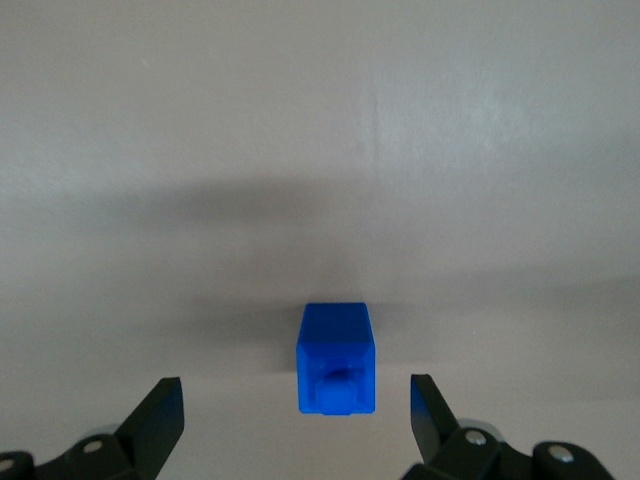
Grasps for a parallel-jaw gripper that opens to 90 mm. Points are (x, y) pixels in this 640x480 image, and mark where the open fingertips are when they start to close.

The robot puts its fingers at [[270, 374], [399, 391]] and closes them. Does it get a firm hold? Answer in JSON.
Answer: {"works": true}

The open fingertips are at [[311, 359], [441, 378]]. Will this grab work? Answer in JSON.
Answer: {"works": false, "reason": "finger_hits_object"}

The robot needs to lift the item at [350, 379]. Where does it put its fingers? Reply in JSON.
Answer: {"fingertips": [[284, 362], [388, 359]]}

